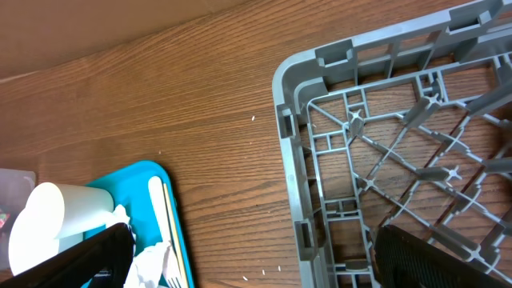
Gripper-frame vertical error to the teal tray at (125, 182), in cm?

15.0 cm down

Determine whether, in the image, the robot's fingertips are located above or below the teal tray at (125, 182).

below

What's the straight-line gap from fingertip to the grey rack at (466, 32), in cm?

22.0 cm

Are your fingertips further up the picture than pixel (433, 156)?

no

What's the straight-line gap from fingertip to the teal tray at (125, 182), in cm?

36.3 cm

